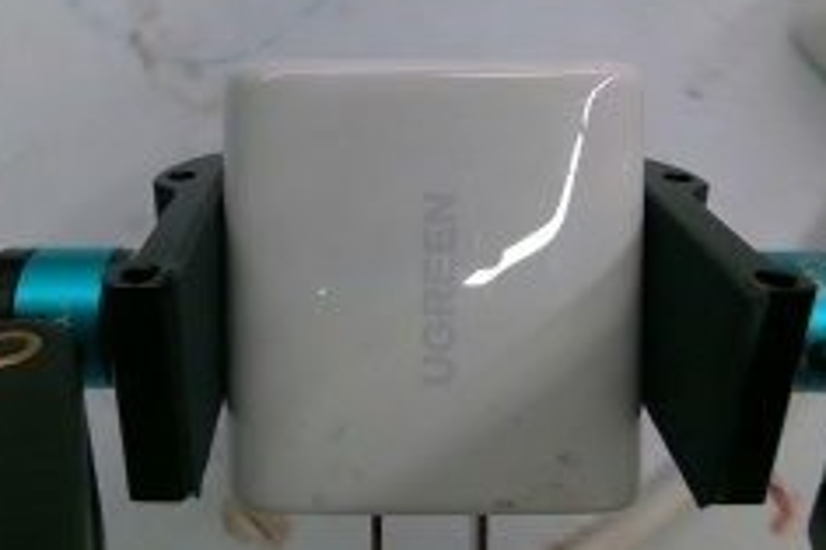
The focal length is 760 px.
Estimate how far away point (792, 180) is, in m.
0.18
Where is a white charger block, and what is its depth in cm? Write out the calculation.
Position in the image: (432, 183)
Endpoints: (434, 64), (434, 513)
Span in pixels = 513 − 64 = 449 px
Actual span ≈ 5.3 cm
Distance = focal length × actual span / span in pixels = 760 × 5.3 / 449 = 9.0 cm
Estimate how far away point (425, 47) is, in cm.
17.9
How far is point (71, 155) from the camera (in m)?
0.17
